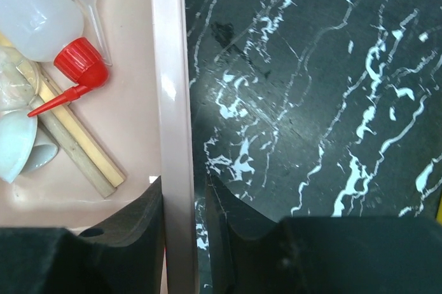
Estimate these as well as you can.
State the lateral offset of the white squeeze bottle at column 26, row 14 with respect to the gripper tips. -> 107 millimetres left, more or less.
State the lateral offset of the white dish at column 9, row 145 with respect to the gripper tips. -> 131 millimetres left, more or less.
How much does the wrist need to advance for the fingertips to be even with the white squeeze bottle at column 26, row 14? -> About 112 millimetres.
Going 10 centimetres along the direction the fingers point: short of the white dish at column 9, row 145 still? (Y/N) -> N
